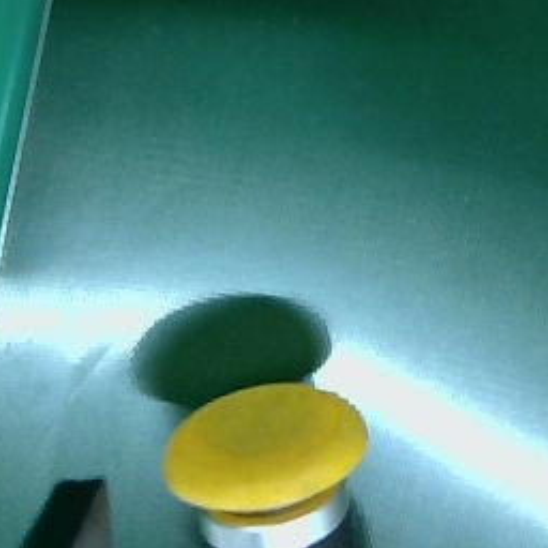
### would the yellow-capped button be more than 1.3 centimeters across
Return a boolean.
True

### depth of the yellow-capped button
In cm, please. Tell me briefly.
Depth: 18.6 centimeters.

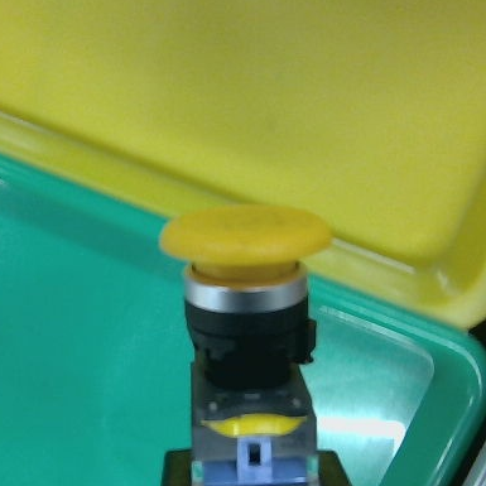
### depth of the yellow-capped button seen at (243, 240)
In cm, please. Tell me briefly.
Depth: 12.5 centimeters.

